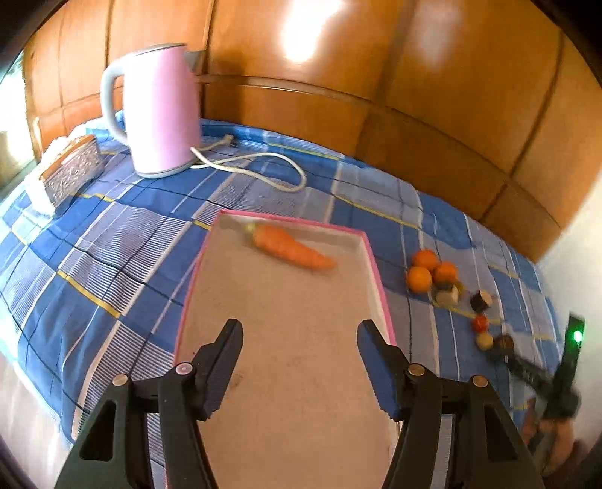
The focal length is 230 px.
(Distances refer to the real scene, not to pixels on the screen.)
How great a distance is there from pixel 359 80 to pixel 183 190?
38.7cm

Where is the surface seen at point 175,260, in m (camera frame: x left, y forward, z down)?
(0.143, 0.242, -0.002)

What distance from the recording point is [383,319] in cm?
22.0

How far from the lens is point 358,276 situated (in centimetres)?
27.8

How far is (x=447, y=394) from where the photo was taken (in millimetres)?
61

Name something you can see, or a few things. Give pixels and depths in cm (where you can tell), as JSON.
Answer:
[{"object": "wooden wall", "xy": [376, 94], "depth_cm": 35.1}, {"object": "carrot", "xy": [291, 246], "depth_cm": 26.4}, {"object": "pink-rimmed tray", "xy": [373, 272], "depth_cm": 25.6}, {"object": "pink kettle", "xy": [162, 109], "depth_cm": 26.0}, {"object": "patterned box", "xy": [69, 169]}]

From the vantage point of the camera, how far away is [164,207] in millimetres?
294

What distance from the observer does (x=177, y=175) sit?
0.351 metres

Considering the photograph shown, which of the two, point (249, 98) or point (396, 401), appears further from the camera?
point (249, 98)

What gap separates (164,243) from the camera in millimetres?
253

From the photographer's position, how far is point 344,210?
366mm

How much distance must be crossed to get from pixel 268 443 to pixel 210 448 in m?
0.048

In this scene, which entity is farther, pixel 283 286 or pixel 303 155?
pixel 303 155

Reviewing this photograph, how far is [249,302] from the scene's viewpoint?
0.739ft

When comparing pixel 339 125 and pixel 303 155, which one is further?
pixel 303 155

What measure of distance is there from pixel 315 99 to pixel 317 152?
0.403 ft

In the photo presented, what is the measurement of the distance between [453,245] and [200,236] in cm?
44.3

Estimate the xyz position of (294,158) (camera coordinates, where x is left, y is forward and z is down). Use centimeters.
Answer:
(1.0, 44.9, -21.6)
